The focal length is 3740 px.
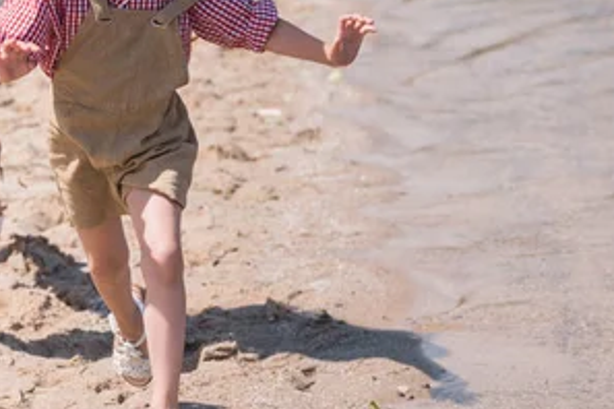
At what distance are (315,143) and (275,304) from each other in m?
2.81

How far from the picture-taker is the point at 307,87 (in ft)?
48.2

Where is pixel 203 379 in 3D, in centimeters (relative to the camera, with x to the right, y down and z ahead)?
(-27, 45, 973)

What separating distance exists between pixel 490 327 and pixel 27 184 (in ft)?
9.05

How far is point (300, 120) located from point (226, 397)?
4.50 metres

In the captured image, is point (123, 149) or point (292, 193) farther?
point (292, 193)

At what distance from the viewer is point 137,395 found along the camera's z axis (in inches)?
375

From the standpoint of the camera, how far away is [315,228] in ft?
38.7

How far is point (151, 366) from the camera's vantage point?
8.62m

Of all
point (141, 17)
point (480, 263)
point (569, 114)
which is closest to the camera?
point (141, 17)

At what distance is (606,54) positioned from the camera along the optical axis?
14944 millimetres

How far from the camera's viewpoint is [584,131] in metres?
13.2

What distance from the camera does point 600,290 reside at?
10.6m

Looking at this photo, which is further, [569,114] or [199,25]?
[569,114]

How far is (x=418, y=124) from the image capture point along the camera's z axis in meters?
13.7

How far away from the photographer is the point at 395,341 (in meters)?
10.1

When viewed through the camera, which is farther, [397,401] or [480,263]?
[480,263]

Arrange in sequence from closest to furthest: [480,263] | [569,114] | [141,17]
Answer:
[141,17]
[480,263]
[569,114]

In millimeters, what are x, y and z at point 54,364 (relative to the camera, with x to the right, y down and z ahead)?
(-669, 425, 9905)

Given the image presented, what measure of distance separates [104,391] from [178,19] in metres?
1.32

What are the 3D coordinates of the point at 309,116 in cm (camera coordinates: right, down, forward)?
(1, -33, 1400)

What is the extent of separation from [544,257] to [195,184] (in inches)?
72.4

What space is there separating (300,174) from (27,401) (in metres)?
3.47
